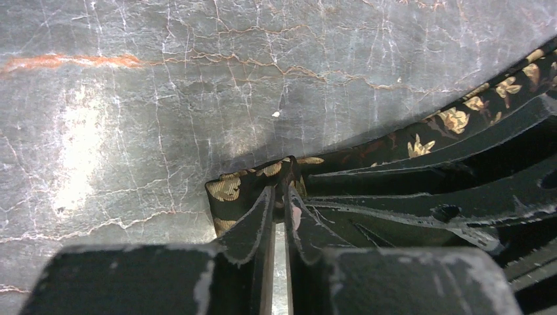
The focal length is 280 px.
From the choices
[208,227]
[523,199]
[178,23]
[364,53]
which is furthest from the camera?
[364,53]

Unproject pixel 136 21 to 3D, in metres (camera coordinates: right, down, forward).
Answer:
(-0.074, -0.068, 0.141)

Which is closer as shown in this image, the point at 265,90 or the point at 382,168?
the point at 382,168

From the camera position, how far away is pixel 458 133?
0.236 m

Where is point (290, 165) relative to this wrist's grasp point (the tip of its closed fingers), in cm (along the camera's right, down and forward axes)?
(0.6, -1.5, 1.4)

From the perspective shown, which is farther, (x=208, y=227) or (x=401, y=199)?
(x=208, y=227)

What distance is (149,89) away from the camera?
0.487 ft

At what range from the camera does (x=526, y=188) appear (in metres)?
0.091

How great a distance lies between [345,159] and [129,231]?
13.8 centimetres

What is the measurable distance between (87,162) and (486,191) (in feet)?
0.582

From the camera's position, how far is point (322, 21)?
0.603 ft

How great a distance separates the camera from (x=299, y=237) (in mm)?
82

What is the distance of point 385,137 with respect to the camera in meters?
0.206

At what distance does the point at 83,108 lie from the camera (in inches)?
5.42

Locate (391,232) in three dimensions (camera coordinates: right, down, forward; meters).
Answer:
(0.049, 0.034, 0.128)

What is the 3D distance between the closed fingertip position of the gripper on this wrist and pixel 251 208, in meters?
0.040

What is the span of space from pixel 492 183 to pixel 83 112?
0.593 ft

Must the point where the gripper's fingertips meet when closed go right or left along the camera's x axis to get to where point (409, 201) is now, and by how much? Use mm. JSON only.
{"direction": "right", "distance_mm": 56}

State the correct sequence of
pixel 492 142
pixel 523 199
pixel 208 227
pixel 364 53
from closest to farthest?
pixel 523 199
pixel 492 142
pixel 208 227
pixel 364 53

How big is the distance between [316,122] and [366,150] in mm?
41

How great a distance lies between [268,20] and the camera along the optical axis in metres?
0.169

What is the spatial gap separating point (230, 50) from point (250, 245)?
0.394 feet

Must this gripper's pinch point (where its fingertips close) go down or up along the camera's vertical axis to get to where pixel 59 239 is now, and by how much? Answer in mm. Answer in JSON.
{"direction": "down", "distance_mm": 23}

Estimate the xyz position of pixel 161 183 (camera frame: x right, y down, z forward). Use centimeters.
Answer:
(-6.8, 1.4, 15.8)

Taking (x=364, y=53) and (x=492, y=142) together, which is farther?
(x=364, y=53)

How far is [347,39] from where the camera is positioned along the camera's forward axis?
0.193 m

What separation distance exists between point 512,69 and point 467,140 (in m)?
0.205
